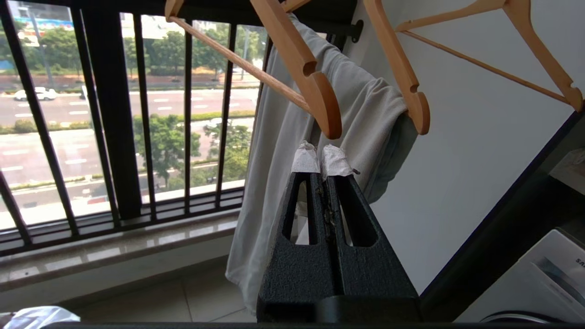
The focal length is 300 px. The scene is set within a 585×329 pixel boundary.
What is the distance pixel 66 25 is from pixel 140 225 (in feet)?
2.281

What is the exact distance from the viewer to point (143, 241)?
1.105m

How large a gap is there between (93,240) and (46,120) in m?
0.456

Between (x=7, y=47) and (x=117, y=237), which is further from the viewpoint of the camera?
(x=117, y=237)

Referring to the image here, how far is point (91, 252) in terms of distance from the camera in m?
1.024

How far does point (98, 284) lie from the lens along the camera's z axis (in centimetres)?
114.3

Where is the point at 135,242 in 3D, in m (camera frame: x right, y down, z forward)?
(-0.611, 0.293, 1.096)

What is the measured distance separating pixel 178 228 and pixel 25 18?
0.794 metres

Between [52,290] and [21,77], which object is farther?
[52,290]

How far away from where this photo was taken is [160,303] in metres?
1.178

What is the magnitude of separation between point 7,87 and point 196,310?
0.952 meters

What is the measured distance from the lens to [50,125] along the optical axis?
839mm

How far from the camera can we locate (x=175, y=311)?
3.821 feet

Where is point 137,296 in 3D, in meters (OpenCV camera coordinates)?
(-0.649, 0.531, 1.172)

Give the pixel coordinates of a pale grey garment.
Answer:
(354,131)

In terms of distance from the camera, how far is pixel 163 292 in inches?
47.54

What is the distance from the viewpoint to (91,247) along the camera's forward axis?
102.5 cm
